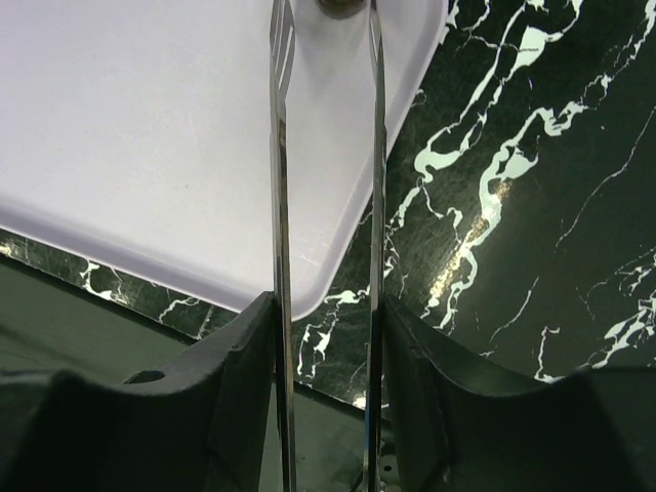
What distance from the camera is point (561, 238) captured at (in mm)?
245

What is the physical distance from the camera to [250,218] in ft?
0.799

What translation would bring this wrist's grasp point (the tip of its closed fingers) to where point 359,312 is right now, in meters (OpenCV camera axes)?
(0.020, 0.022, 0.119)

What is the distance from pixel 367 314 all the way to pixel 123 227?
16.5 centimetres

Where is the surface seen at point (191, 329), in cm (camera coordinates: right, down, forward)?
(-9.8, 5.5, 27.8)

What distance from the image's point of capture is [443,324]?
270 mm

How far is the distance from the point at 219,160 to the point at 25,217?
0.130 metres

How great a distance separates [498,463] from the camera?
0.170 feet

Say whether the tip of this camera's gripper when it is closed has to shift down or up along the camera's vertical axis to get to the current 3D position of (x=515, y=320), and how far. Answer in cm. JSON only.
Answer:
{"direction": "down", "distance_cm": 2.7}

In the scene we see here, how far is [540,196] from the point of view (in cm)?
23.6

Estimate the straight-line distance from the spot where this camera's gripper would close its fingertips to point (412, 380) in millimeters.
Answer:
65

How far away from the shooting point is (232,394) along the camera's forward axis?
0.083 meters

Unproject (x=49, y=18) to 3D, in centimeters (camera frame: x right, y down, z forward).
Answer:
(-14.7, -12.0, 20.7)

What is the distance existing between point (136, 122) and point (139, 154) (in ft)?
0.058

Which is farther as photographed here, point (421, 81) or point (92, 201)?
point (92, 201)

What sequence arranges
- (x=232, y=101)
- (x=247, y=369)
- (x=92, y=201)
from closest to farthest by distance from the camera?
1. (x=247, y=369)
2. (x=232, y=101)
3. (x=92, y=201)

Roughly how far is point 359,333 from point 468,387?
0.216 meters

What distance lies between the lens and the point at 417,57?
206 millimetres

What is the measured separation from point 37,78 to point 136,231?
9.7 centimetres

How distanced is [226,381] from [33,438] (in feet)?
0.154

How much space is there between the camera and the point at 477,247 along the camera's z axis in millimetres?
249

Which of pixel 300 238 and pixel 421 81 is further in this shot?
pixel 300 238

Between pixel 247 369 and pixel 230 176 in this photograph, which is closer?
pixel 247 369

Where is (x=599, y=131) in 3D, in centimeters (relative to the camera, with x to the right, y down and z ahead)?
(14.9, -6.6, 22.1)

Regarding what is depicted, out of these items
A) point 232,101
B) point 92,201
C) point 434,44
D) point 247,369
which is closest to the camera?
point 247,369

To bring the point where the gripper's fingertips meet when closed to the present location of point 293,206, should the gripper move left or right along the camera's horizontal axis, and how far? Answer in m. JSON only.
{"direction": "left", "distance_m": 0.021}

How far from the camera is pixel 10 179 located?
0.239 metres
